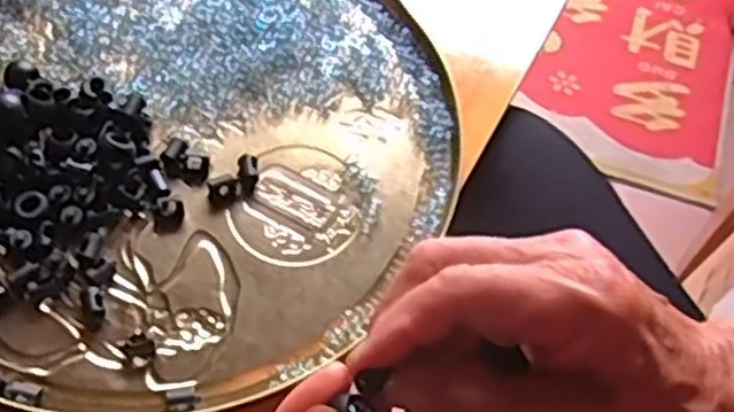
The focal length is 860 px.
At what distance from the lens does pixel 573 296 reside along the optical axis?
268 millimetres

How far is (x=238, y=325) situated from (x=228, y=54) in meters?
0.146

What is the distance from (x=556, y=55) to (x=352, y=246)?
32.92 inches

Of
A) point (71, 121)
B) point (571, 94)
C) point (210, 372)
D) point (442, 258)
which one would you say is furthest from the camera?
point (571, 94)

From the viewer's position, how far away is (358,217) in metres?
0.405

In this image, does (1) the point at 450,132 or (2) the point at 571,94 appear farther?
(2) the point at 571,94

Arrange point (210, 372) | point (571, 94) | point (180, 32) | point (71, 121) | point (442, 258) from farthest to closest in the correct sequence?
point (571, 94), point (180, 32), point (71, 121), point (210, 372), point (442, 258)

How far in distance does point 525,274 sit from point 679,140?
35.89 inches

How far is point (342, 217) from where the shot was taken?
0.405 metres

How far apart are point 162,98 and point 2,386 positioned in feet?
0.521

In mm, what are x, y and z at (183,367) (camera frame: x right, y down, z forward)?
(-79, 69, 358)

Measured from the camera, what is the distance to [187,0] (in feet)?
1.483

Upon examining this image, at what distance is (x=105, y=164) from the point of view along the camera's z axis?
1.273 ft

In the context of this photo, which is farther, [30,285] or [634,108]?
[634,108]

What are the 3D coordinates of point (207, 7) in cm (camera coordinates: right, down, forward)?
(-8.4, -10.4, 44.9)

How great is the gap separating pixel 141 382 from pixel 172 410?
0.070 feet

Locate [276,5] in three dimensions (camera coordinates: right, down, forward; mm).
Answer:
(-48, -105, 452)

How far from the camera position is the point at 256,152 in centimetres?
42.0

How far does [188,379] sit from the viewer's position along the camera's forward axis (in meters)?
0.354

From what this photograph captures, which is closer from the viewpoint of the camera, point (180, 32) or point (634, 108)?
point (180, 32)

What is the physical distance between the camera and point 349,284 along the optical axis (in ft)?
1.266

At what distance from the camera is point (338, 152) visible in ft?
1.387

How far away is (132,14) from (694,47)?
0.935 metres
